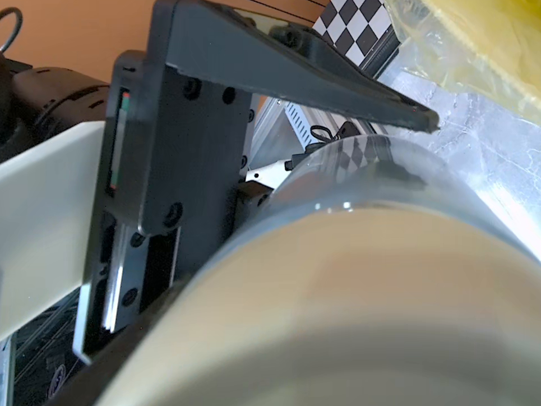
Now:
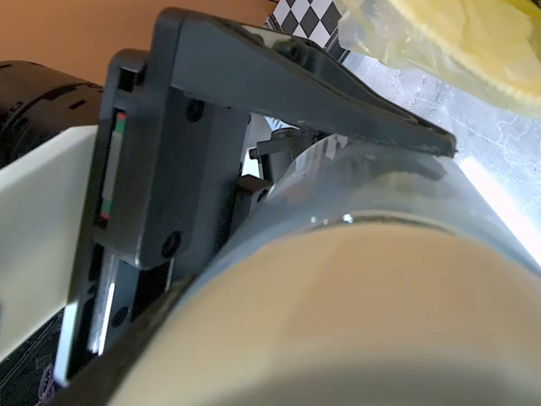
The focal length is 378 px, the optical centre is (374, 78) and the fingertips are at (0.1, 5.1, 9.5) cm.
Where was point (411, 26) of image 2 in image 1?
[473, 56]
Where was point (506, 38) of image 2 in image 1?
out of view
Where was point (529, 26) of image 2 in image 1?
out of view
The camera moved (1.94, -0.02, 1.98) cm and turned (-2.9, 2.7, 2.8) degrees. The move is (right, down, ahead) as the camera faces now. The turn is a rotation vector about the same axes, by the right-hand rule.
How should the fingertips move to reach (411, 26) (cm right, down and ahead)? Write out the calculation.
Same point in image 1: (473, 56)
Lens distortion: small
Without the rotation = (473, 56) rotated by (2.9, -2.7, -2.8) degrees = (453, 33)
Shift in x = 453 - 411 = 42 px
Pixels from centre = 453 - 374 = 79 px
Depth = (focal length * move right - pixels from centre * move ahead) / shift = (378 * 1.94 - 79 * 1.98) / 42 = (733.32 - 156.42) / 42 = 576.9 / 42 = 13.7 cm
Right of the camera = (x - centre x) * depth / focal length = (411 - 374) * 13.7 / 378 = 1.3 cm
Down from the camera = (y - centre y) * depth / focal length = (26 - 78) * 13.7 / 378 = -1.9 cm
Offset = (right, down, depth) - fingertips = (1.3, -1.9, 13.7) - (0.1, 5.1, 9.5) = (1.2, -7.0, 4.2) cm
Would closing now pinch that exact spot? no
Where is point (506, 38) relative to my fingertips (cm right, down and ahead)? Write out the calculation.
Same point in image 1: out of view, so can't triangulate
Depth by eye: about 13.5 cm
Right of the camera = (x - centre x) * depth / focal length = (506 - 374) * 13.5 / 378 = 4.7 cm
Down from the camera = (y - centre y) * depth / focal length = (38 - 78) * 13.5 / 378 = -1.4 cm
Offset = (right, down, depth) - fingertips = (4.7, -1.4, 13.5) - (0.1, 5.1, 9.5) = (4.6, -6.5, 4.0) cm
Would closing now pinch that exact spot? no
